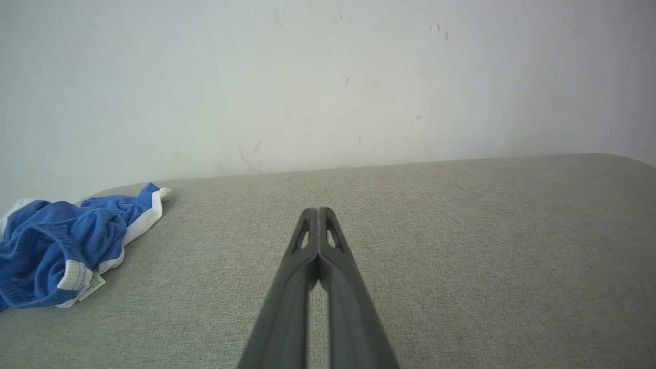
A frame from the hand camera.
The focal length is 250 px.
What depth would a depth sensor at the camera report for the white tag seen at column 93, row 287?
260 mm

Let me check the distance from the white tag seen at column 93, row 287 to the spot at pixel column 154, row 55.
378 mm

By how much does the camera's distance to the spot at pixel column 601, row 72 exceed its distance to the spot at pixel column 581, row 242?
262 mm

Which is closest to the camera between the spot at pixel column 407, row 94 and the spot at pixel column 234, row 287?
the spot at pixel column 234, row 287

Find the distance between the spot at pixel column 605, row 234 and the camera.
262 mm

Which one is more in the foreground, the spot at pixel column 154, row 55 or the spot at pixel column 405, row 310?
the spot at pixel column 405, row 310

